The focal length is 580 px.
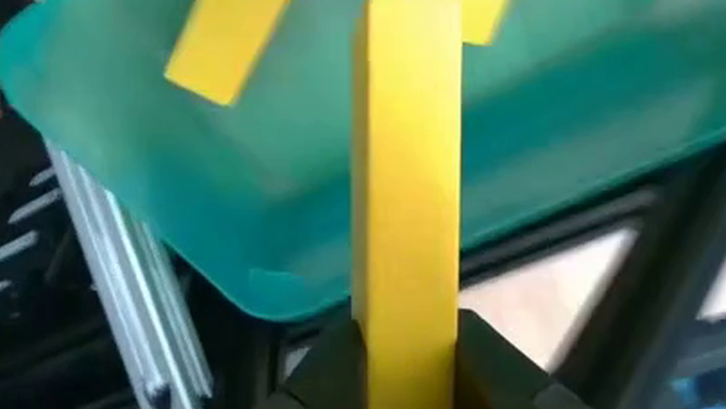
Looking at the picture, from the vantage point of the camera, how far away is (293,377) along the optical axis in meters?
0.08

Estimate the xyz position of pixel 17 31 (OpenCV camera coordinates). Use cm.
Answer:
(-8.9, -4.5, 14.7)

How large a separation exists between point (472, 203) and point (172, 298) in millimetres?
113

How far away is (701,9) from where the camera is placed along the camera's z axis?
0.21 meters

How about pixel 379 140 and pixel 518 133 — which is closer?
pixel 379 140

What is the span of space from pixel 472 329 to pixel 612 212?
19.3 centimetres

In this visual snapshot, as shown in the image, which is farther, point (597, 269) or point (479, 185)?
point (597, 269)

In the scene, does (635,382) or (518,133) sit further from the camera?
(518,133)

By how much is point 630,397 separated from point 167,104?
0.580ft

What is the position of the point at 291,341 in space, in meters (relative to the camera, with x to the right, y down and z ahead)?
(-0.028, 0.053, 0.220)

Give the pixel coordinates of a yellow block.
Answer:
(409, 187)

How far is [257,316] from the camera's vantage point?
0.21m

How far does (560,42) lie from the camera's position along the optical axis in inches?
8.64

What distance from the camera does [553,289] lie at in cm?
30.7

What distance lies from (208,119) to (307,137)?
39 mm

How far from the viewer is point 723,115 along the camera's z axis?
0.18 m

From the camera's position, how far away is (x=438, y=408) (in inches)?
3.33

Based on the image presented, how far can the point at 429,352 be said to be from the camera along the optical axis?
87 millimetres
